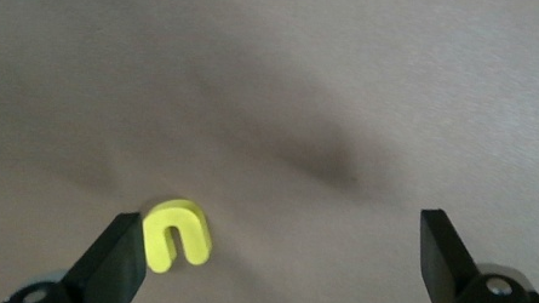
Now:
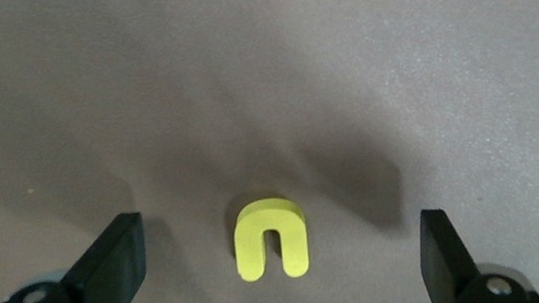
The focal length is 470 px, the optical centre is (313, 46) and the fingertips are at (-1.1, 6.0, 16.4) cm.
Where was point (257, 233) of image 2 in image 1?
[160, 230]
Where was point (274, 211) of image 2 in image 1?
[173, 210]
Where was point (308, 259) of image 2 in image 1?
[208, 249]
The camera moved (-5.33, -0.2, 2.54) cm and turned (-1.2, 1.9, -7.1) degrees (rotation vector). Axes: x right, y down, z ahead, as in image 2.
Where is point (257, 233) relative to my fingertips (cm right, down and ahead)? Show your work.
In image 1: (160, 230)
Lens distortion: small
Without the rotation = (160, 230) rotated by (1.2, -1.9, 7.1) degrees = (123, 200)
Disparity in x = 123 - 257 = -134 px
Pixels from centre = 123 - 313 = -190 px
Depth = (focal length · move right - pixels from centre · move ahead) / disparity = (470 · (-5.33) - (-190) · 2.54) / (-134) = (-2505.1 - (-482.6)) / (-134) = -2022.5 / (-134) = 15.1 cm
Right of the camera = (x - centre x) · depth / focal length = (257 - 313) · 15.1 / 470 = -1.8 cm
Down from the camera = (y - centre y) · depth / focal length = (233 - 46) · 15.1 / 470 = 6.0 cm
Offset = (right, down, depth) - fingertips = (-1.8, 6.0, 15.1) - (-1.1, 6.0, 16.4) = (-0.7, 0.0, -1.3) cm
Between the fingers? yes
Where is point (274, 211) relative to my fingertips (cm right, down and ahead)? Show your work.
In image 1: (173, 210)
Lens distortion: small
Without the rotation = (173, 210) rotated by (1.2, -1.9, 7.1) degrees = (138, 181)
Disparity in x = 138 - 274 = -136 px
Pixels from centre = 138 - 313 = -175 px
Depth = (focal length · move right - pixels from centre · move ahead) / disparity = (470 · (-5.33) - (-175) · 2.54) / (-136) = (-2505.1 - (-444.5)) / (-136) = -2060.6 / (-136) = 15.2 cm
Right of the camera = (x - centre x) · depth / focal length = (274 - 313) · 15.2 / 470 = -1.3 cm
Down from the camera = (y - centre y) · depth / focal length = (211 - 46) · 15.2 / 470 = 5.3 cm
Offset = (right, down, depth) - fingertips = (-1.3, 5.3, 15.2) - (-1.1, 6.0, 16.4) = (-0.2, -0.7, -1.2) cm
Between the fingers? yes
